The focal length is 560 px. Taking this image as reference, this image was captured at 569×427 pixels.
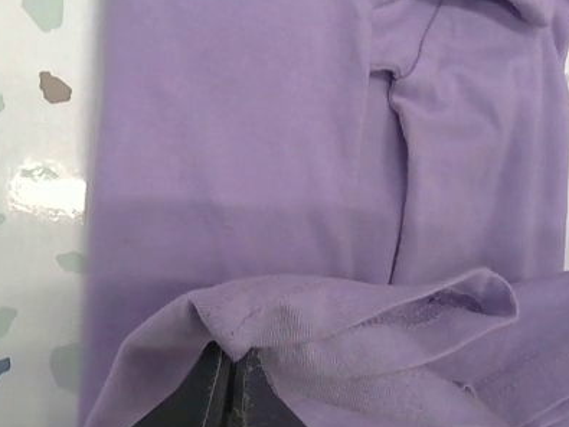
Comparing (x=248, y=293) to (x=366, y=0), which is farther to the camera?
(x=366, y=0)

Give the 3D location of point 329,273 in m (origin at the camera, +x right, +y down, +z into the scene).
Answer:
(0.017, 0.023, 0.218)

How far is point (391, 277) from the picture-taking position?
23.6cm

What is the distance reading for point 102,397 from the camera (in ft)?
0.553

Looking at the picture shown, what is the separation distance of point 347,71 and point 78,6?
0.101 metres

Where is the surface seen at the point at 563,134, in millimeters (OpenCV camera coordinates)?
(137, -38, 283)

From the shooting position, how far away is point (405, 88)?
9.39 inches

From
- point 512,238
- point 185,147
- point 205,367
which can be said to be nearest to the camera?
point 205,367

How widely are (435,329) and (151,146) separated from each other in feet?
0.362

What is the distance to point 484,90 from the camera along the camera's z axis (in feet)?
0.830

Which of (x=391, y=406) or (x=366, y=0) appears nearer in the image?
(x=391, y=406)

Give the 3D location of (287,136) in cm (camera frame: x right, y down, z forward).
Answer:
(0.1, -2.9, 21.4)

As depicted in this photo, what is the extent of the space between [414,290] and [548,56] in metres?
0.161

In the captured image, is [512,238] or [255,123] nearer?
[255,123]

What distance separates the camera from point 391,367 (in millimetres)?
157

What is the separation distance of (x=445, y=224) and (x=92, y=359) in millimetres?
154

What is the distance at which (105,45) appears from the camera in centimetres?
19.0

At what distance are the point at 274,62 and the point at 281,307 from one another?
0.341ft

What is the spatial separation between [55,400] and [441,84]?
0.195m

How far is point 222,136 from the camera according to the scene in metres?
0.204

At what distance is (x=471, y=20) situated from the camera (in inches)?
10.04

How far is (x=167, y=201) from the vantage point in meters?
0.195

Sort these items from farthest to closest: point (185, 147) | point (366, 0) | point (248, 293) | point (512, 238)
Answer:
1. point (512, 238)
2. point (366, 0)
3. point (185, 147)
4. point (248, 293)
